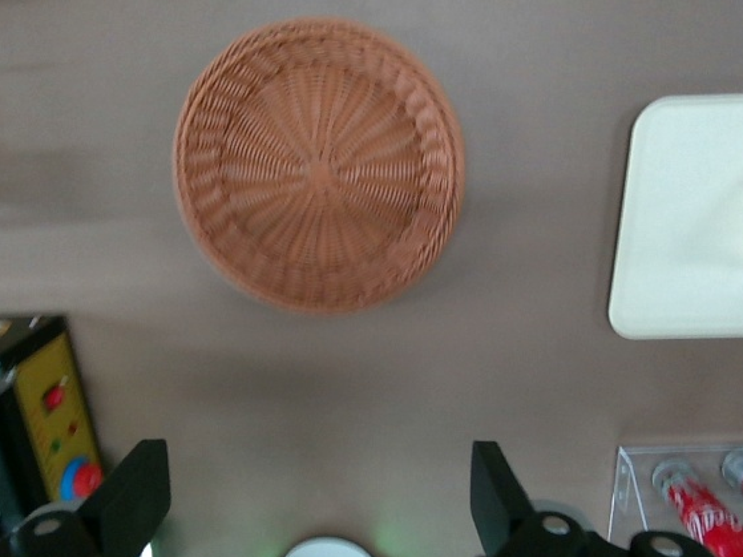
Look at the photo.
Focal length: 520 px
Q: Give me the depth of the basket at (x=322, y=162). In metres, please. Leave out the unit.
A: 0.555
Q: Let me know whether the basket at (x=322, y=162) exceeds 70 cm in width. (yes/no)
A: no
